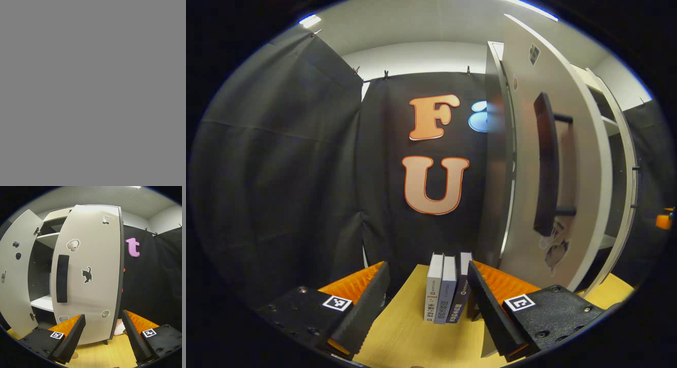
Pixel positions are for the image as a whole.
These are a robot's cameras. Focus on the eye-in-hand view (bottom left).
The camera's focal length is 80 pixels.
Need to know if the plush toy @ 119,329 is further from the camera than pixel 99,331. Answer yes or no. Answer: yes
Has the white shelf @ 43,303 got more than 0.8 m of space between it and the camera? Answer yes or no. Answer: no
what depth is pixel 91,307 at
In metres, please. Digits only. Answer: 0.299
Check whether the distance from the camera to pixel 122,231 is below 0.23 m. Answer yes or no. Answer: no
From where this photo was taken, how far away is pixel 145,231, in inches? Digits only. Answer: 35.3
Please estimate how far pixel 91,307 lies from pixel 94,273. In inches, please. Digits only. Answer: 6.0
